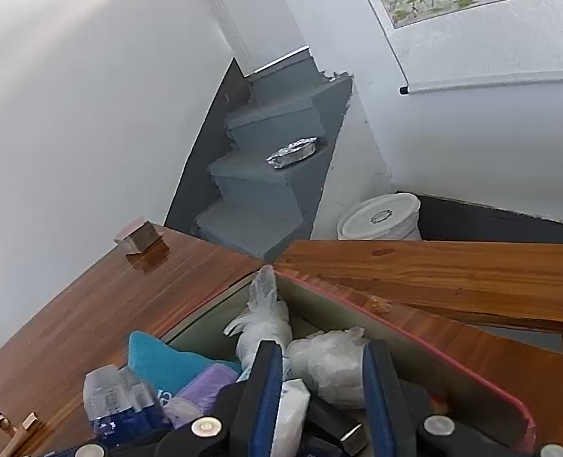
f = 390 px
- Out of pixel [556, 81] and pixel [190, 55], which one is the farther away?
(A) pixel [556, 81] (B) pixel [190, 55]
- B
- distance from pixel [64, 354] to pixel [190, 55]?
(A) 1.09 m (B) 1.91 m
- B
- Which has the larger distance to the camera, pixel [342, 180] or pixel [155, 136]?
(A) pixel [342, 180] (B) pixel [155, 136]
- B
